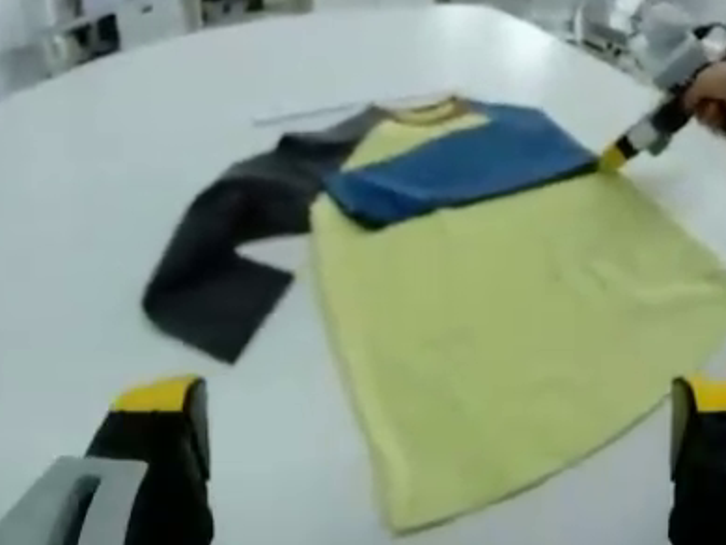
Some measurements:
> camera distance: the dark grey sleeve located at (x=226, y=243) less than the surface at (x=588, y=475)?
No.
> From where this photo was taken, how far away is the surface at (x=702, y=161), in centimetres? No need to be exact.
Around 40 centimetres.
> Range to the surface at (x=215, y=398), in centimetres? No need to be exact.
Around 23 centimetres.
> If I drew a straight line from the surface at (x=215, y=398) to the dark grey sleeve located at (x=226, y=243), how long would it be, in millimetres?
Around 133 millimetres.
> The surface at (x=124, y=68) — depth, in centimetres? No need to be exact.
Around 68 centimetres.
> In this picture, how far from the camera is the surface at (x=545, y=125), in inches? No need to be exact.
Around 17 inches.
